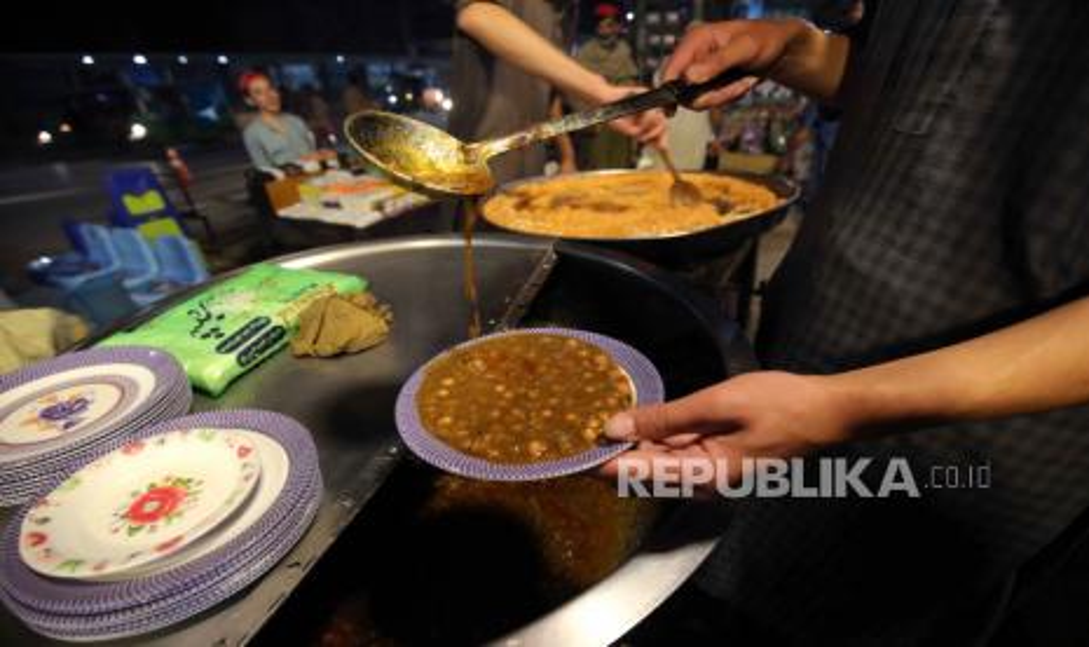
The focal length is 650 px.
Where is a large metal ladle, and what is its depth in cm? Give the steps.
Pixel: (467, 160)
Endpoints: (368, 160), (743, 76)
Apparent span = √((743 - 368)² + (160 - 76)²) = 384 px
Actual span ≈ 41.4 cm
Depth = focal length × actual span / apparent span = 650 × 41.4 / 384 = 70.1 cm
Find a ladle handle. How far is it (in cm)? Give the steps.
Pixel: (610, 111)
Endpoints: (478, 148), (750, 73)
Apparent span = √((750 - 478)² + (148 - 73)²) = 282 px
Actual span ≈ 32.2 cm
Depth = focal length × actual span / apparent span = 650 × 32.2 / 282 = 74.2 cm
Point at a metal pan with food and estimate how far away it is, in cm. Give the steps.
Pixel: (642, 212)
Endpoints: (483, 209), (785, 212)
Apparent span = √((785 - 483)² + (212 - 209)²) = 302 px
Actual span ≈ 52.0 cm
Depth = focal length × actual span / apparent span = 650 × 52.0 / 302 = 111.9 cm
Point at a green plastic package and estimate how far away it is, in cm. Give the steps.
Pixel: (235, 322)
Endpoints: (101, 343), (359, 277)
Apparent span = √((359 - 101)² + (343 - 277)²) = 266 px
Actual span ≈ 25.5 cm
Depth = focal length × actual span / apparent span = 650 × 25.5 / 266 = 62.3 cm
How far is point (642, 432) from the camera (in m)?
0.461
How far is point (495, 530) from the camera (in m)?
0.583
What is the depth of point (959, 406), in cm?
41.2
